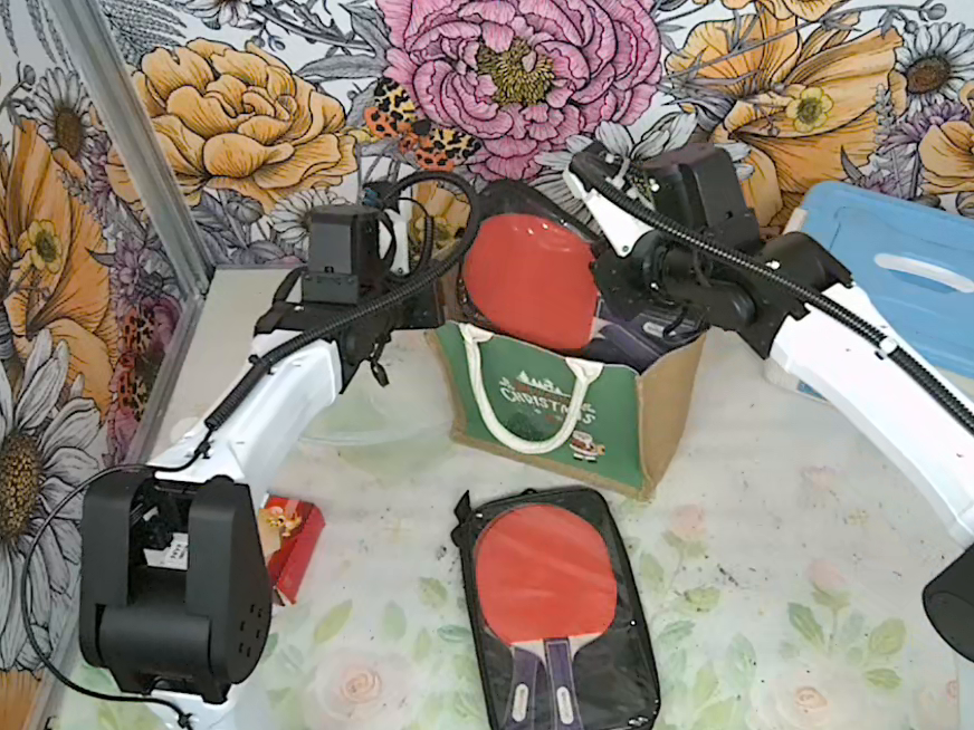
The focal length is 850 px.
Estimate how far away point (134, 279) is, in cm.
111.4
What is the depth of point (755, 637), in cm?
89.3
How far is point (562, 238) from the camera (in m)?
0.826
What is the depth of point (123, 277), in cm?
108.2
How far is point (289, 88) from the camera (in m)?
1.061
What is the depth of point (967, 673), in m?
0.588
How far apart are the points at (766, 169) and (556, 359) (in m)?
0.495
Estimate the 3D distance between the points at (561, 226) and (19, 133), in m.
0.572
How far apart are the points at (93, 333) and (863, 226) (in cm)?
94.1
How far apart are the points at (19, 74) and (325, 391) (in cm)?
54.6
